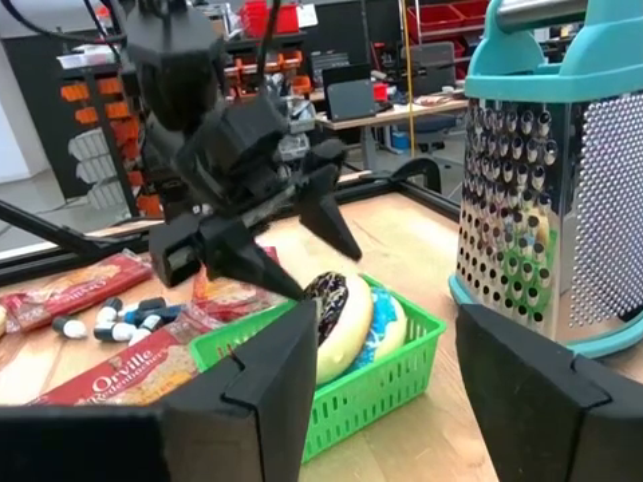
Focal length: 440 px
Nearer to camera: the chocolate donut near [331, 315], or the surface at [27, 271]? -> chocolate donut near [331, 315]
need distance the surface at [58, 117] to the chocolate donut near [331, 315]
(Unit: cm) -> 422.1
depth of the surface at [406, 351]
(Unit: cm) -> 27.3
